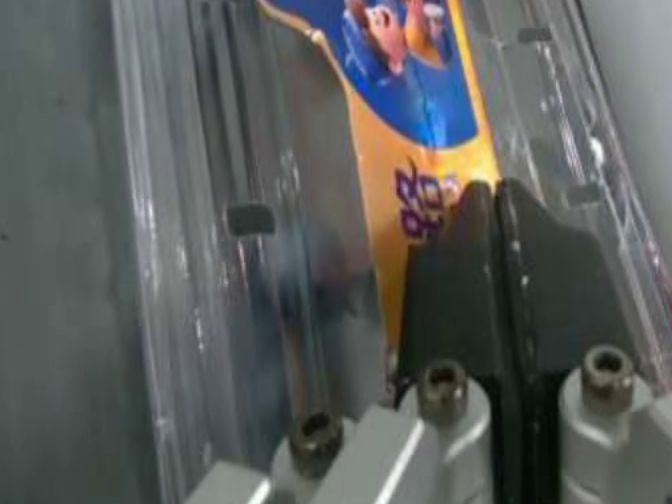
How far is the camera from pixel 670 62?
24.4cm

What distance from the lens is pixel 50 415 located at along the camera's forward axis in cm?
10.6

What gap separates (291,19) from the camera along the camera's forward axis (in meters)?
0.158

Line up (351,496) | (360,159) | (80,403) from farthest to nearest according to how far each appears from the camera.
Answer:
(360,159) > (80,403) > (351,496)

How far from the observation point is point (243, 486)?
0.090 metres

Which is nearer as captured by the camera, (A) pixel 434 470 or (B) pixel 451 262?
(A) pixel 434 470

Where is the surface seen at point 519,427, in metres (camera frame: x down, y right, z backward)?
(0.021, 0.029, -0.103)

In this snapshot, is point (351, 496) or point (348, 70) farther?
point (348, 70)

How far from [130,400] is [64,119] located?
0.040 m

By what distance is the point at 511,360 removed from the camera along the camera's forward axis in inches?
4.20

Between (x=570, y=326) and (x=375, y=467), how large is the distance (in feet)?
0.131

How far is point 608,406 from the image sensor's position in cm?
9.2

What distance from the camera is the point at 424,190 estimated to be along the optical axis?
0.508 ft

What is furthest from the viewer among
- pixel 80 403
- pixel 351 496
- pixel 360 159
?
pixel 360 159

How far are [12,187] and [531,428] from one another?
0.089 meters

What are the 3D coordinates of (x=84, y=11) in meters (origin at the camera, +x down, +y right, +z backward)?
(-0.036, -0.049, -0.133)

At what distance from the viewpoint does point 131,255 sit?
0.412ft

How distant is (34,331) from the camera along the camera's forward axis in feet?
0.357

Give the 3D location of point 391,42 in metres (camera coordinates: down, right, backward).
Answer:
(-0.040, 0.014, -0.162)

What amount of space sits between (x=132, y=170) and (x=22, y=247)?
0.082 ft

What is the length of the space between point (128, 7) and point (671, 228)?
20.6 centimetres

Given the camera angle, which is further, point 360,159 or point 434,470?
point 360,159
